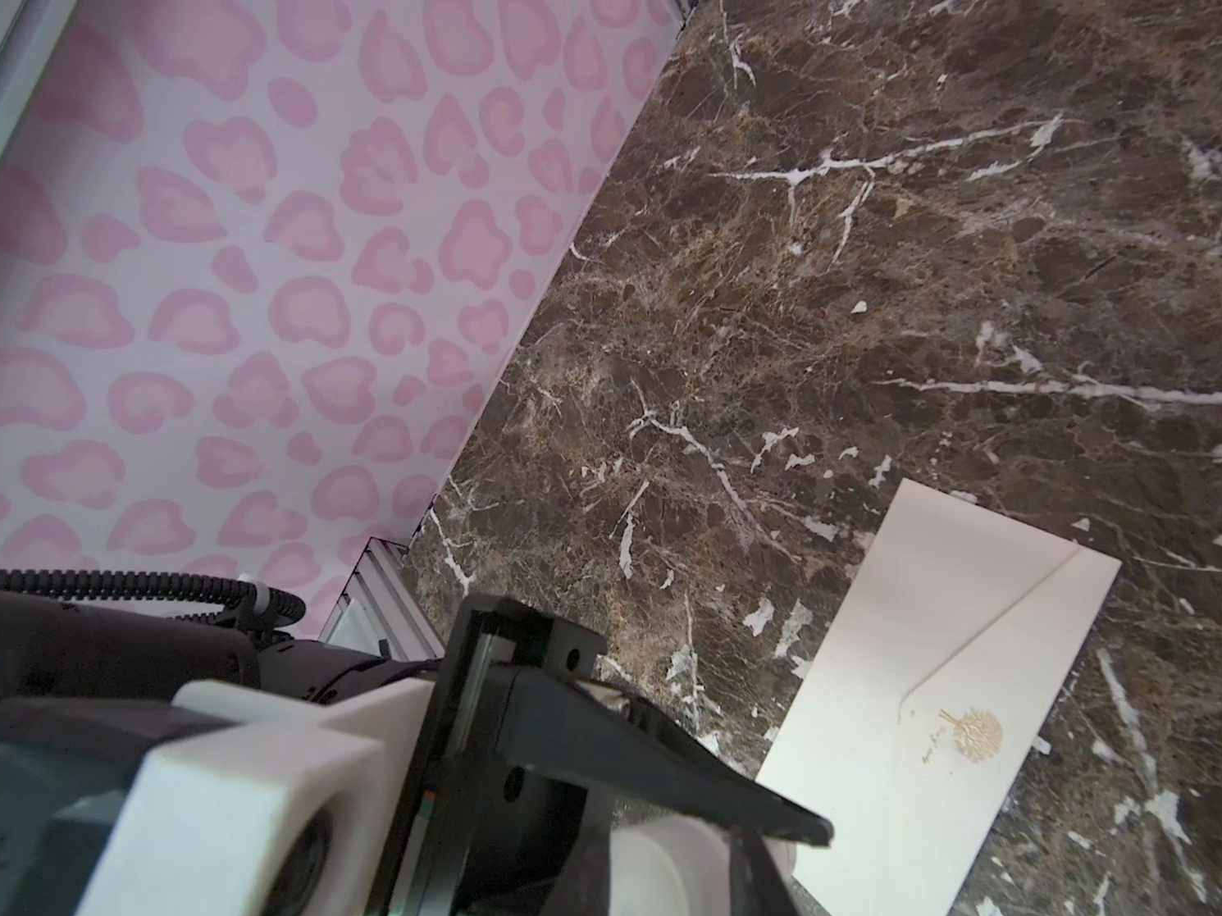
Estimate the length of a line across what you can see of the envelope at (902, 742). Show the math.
Actual span: about 21.7 cm
Edges: (822, 904), (1013, 520)
Span in pixels = sqrt((1013 - 822)^2 + (904 - 520)^2) = 429 px
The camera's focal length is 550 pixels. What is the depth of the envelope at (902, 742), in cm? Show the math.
Depth = focal length * actual span / span in pixels = 550 * 21.7 / 429 = 27.8 cm
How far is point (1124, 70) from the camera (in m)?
0.330
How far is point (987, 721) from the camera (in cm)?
27.6
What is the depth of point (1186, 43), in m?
0.315
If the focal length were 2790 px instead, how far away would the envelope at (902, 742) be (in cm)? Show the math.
Depth = focal length * actual span / span in pixels = 2790 * 21.7 / 429 = 141.1 cm
